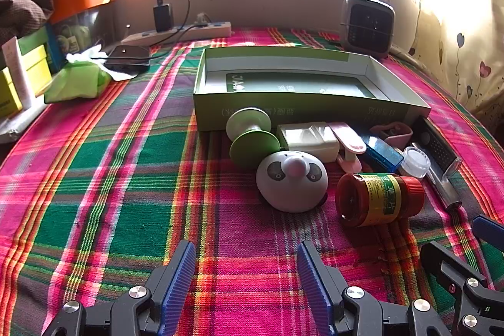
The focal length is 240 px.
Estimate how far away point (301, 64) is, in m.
0.285
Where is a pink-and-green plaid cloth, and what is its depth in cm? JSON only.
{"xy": [97, 193], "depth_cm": 15.2}
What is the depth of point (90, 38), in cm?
43.1
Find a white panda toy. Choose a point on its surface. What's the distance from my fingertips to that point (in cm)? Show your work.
Where the fingertips would meet: pixel (245, 247), depth ≈ 13.1 cm
White panda toy: pixel (291, 180), depth ≈ 13.7 cm
Forward = object depth − fingertip depth = 13.7 − 13.1 = 0.6 cm
Right of the fingertips ≈ 2.8 cm
Down from the fingertips ≈ -3.8 cm
Total distance = √(forward² + right² + down²) = √(0.6² + 2.8² + (-3.8)²) = 4.8 cm
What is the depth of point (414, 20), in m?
0.422
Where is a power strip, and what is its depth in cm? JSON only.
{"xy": [212, 30], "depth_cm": 42.7}
